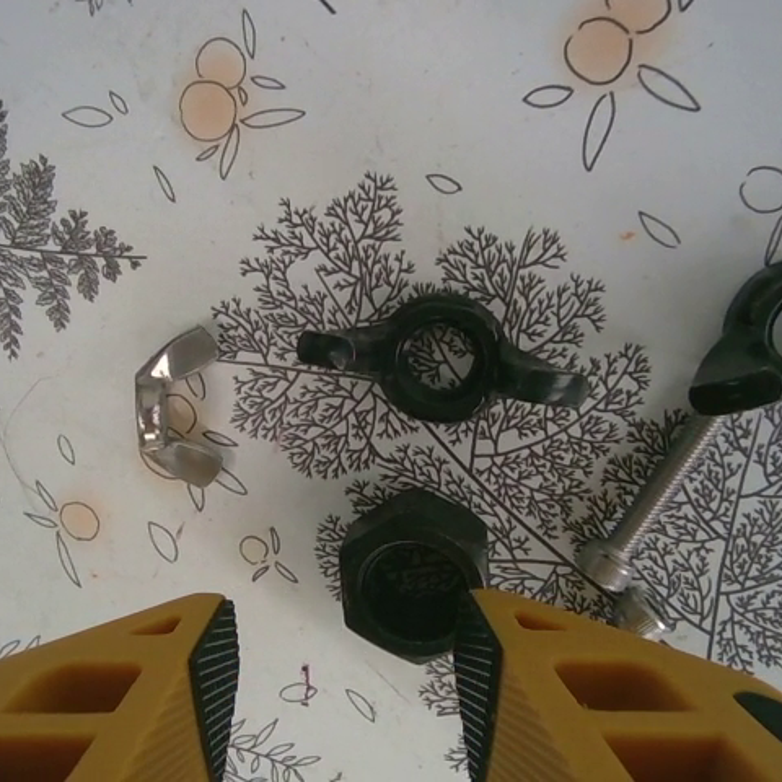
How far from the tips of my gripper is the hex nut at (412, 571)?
That's about 2.3 cm.
